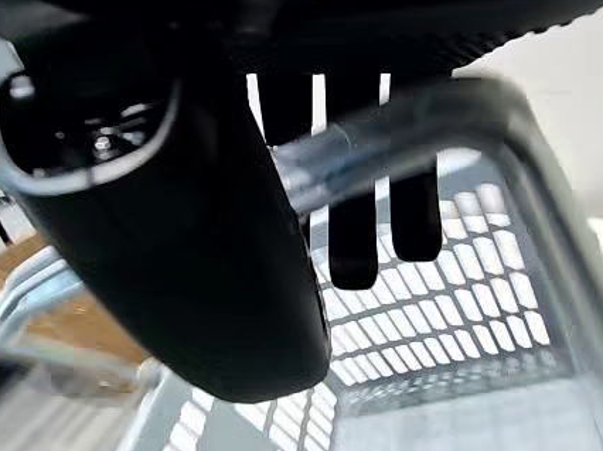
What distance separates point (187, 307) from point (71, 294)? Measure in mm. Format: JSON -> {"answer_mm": 117}
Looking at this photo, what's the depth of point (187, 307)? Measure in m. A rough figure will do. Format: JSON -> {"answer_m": 0.07}
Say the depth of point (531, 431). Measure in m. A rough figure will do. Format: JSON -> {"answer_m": 0.31}
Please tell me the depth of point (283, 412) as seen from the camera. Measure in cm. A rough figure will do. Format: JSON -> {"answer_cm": 33}
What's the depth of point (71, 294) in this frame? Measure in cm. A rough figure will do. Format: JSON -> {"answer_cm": 16}
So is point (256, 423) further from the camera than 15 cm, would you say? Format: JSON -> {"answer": true}
